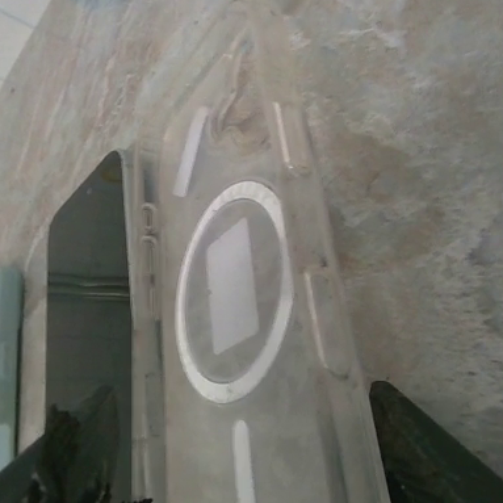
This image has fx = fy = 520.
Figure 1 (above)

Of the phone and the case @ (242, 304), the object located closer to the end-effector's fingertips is the case.
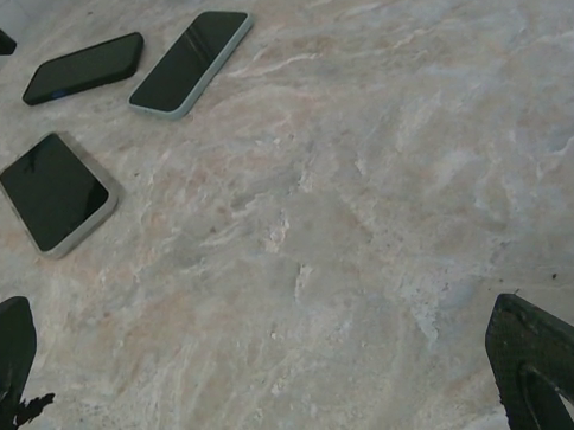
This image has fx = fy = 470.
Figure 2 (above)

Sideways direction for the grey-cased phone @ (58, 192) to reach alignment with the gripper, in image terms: right.
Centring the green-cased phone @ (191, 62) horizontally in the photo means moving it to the right.
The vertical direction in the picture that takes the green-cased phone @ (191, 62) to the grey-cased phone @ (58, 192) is down.
